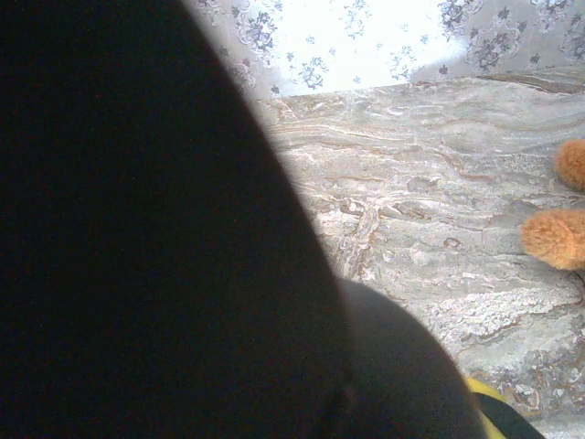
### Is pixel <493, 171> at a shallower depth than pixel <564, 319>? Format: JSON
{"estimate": false}

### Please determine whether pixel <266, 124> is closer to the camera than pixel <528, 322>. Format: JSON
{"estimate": false}

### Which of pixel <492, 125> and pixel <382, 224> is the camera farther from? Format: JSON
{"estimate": "pixel <492, 125>"}

